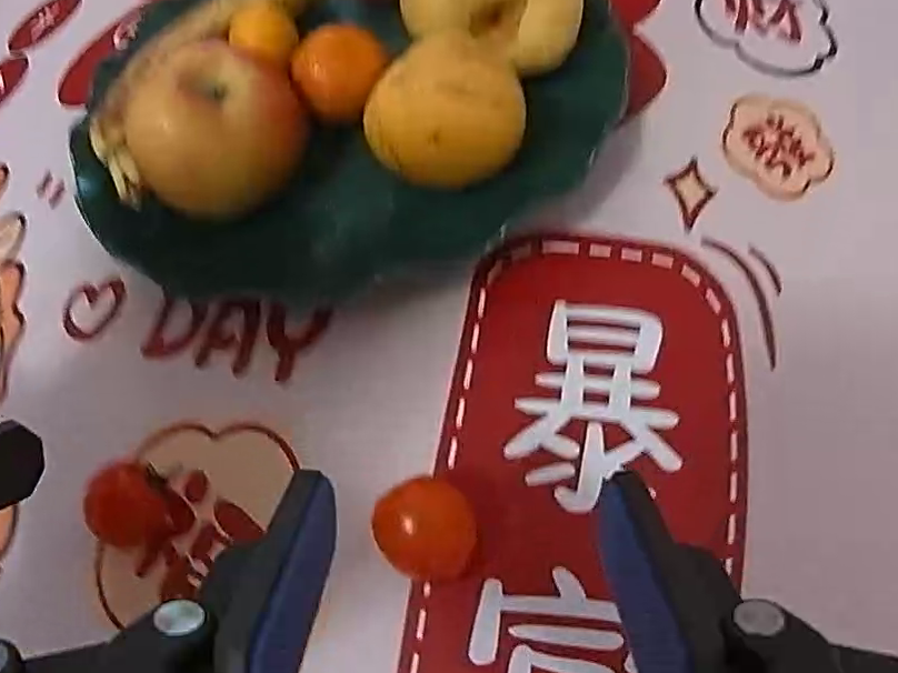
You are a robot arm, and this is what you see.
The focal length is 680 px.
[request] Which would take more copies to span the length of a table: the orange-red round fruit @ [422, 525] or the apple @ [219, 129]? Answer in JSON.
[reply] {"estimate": "the orange-red round fruit"}
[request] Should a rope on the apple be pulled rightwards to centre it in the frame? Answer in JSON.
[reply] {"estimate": "yes"}
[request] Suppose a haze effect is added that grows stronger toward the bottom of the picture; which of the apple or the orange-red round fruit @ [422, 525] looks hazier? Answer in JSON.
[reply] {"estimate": "the orange-red round fruit"}
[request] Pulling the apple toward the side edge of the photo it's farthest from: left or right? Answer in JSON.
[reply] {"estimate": "right"}
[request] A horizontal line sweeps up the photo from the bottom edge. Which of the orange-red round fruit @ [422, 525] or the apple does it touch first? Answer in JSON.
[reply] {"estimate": "the orange-red round fruit"}
